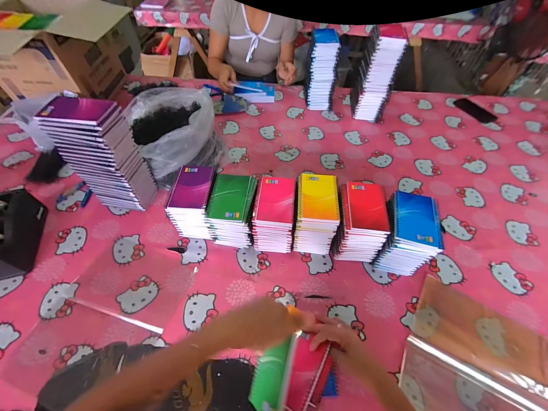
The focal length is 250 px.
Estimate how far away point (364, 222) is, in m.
0.553
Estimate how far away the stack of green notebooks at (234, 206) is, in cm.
62.0
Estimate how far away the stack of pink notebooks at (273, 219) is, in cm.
62.1
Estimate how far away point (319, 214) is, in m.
0.572
